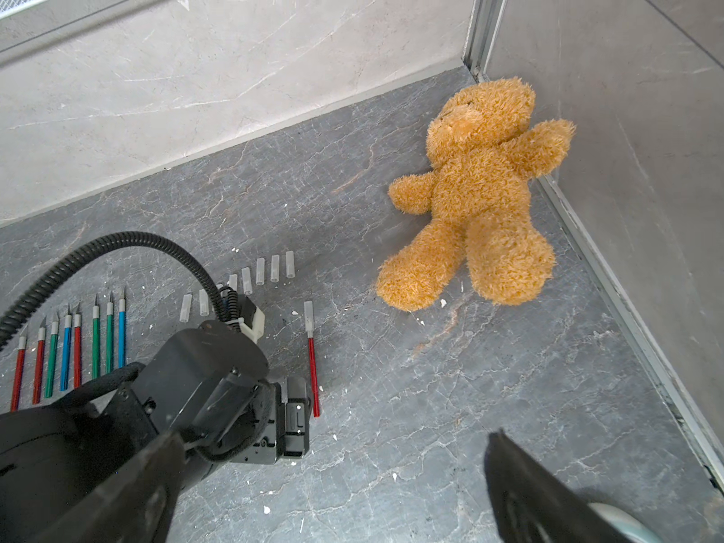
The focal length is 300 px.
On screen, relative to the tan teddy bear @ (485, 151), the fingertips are lower.
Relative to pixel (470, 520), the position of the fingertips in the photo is higher.
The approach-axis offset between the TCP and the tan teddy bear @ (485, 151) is 34.2 centimetres.
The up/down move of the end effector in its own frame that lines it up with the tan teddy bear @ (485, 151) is 4.4 centimetres up.
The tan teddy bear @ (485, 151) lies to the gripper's right.
